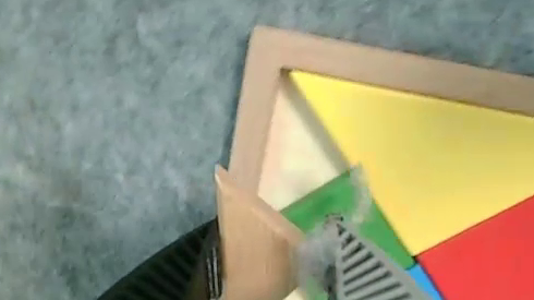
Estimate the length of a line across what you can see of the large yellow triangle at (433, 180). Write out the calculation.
Physical size ~ 4.7 cm
Opposite edges: (420, 252), (449, 101)
Apparent size = sqrt((449 - 420)**2 + (252 - 101)**2) = 154 px
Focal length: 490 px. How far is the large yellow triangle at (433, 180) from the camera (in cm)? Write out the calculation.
Distance from the camera = focal length * physical size / apparent size = 490 * 4.7 / 154 = 15.0 cm
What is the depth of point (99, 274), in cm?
18.8
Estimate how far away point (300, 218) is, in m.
0.16
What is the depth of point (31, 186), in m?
0.18
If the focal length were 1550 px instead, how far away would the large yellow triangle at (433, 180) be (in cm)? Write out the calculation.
Distance from the camera = focal length * physical size / apparent size = 1550 * 4.7 / 154 = 47.3 cm
